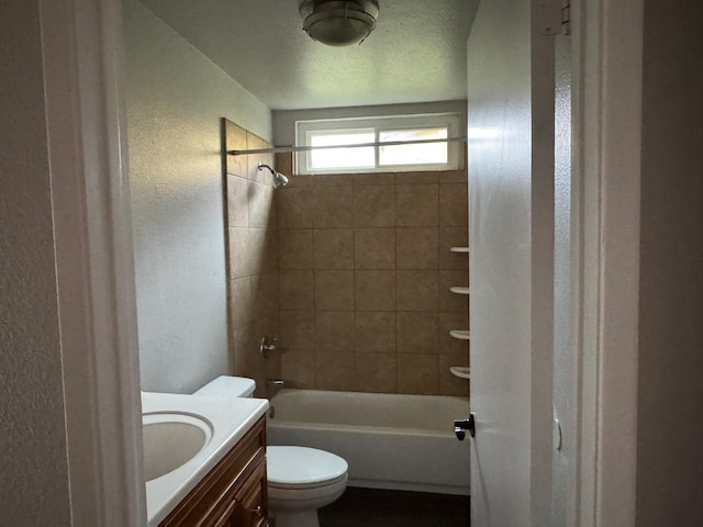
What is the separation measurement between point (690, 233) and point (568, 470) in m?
0.39

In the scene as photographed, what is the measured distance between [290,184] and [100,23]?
107 inches

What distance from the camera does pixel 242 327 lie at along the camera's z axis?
2719 millimetres

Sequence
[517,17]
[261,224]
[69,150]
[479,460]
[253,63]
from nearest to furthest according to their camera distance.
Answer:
[69,150], [517,17], [479,460], [253,63], [261,224]

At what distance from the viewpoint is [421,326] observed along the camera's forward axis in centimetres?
323

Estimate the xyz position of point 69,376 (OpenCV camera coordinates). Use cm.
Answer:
(-39, 16, 62)

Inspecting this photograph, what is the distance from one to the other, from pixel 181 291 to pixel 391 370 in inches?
69.7

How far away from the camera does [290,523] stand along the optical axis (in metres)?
2.08

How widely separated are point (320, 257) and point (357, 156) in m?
0.80

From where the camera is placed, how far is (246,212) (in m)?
2.80

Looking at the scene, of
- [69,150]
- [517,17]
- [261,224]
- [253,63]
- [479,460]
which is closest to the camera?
[69,150]

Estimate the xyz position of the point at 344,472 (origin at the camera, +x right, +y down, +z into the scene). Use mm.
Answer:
(-34, 997, 2121)

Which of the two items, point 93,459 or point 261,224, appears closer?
point 93,459

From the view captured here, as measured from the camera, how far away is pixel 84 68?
0.59 m

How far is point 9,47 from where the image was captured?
599 millimetres

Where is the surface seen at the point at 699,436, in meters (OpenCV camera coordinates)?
(0.48, 0.24, 0.61)

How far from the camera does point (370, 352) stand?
3.31 m

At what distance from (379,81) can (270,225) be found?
1241 mm

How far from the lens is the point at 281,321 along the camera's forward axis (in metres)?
3.42

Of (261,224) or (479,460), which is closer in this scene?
(479,460)

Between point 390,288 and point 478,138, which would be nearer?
point 478,138

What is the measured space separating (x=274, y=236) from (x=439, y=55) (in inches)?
66.4

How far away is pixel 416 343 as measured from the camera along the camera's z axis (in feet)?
10.6
